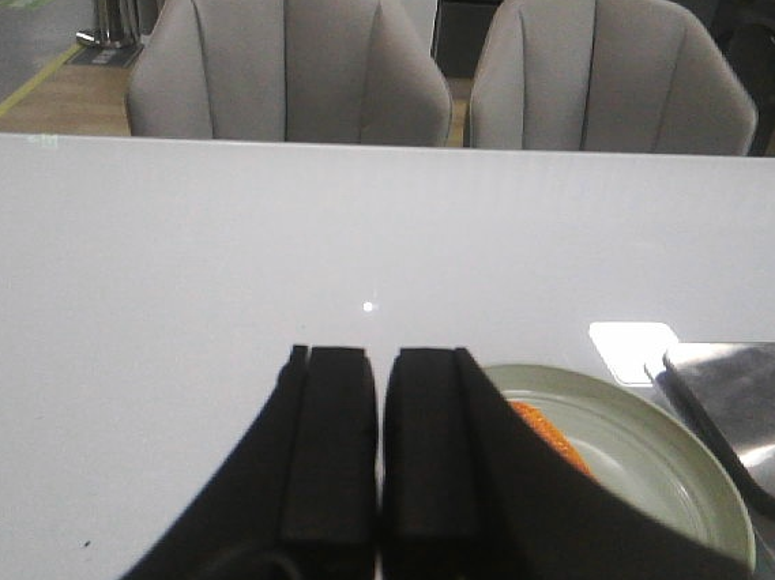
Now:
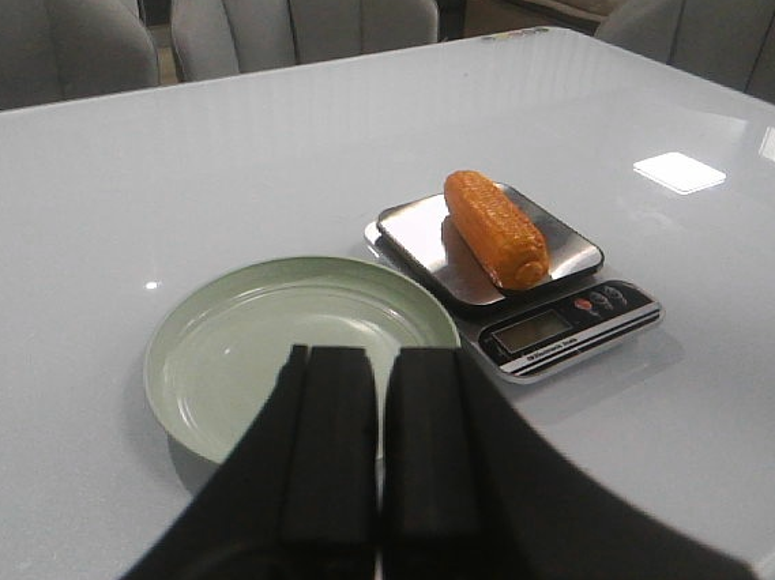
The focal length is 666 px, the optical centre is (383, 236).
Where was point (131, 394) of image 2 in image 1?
hidden
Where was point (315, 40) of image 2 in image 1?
[606, 126]
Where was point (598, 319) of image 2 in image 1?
out of view
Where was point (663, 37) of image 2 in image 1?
out of view
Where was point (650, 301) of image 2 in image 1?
out of view
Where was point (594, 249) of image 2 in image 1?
out of view
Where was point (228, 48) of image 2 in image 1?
[517, 120]
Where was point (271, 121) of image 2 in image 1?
[552, 207]
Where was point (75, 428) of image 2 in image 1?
hidden
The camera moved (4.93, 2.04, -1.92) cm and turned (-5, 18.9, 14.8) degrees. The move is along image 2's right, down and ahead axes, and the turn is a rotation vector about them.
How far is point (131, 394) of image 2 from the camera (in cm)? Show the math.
In image 1: hidden, so can't triangulate
Depth ≈ 42.5 cm
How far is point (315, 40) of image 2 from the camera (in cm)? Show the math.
In image 1: (606, 126)
Lens distortion: small
With the camera's turn undone = (606, 126) rotated by (5, -18.9, -14.8) degrees = (341, 47)
Disparity in x = 341 − 315 = 26 px
Pixels from centre = 341 − 383 = -42 px
Depth = (focal length × move right − pixels from centre × move ahead) ÷ disparity = (666 × 4.93 − (-42) × (-1.92)) ÷ 26 = (3283.38 − 80.64) ÷ 26 = 3202.74 ÷ 26 = 123.2 cm
